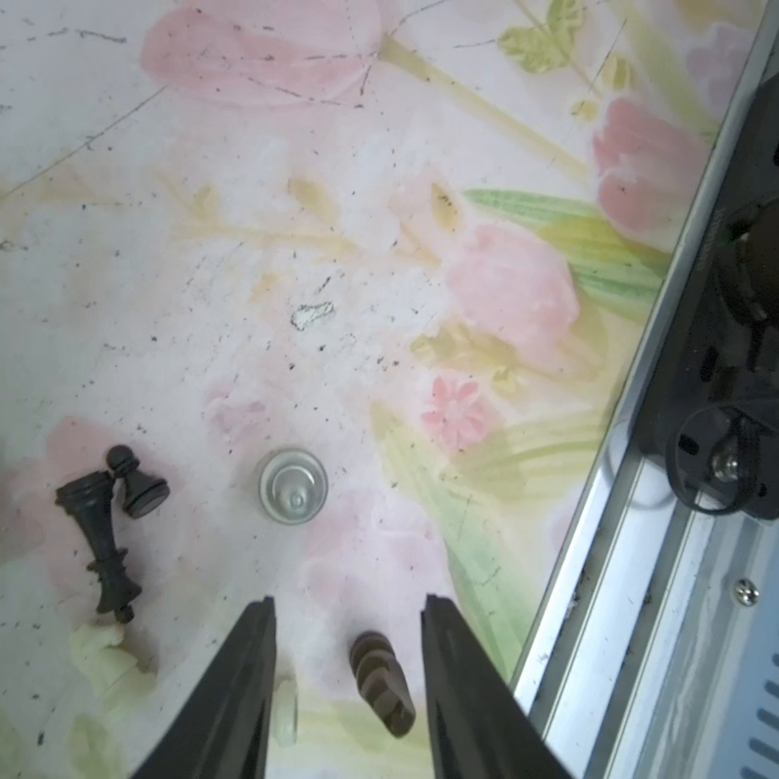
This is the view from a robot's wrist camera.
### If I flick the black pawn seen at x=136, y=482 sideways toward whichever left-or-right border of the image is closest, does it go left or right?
Left.

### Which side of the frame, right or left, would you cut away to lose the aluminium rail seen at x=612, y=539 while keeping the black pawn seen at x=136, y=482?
Right.

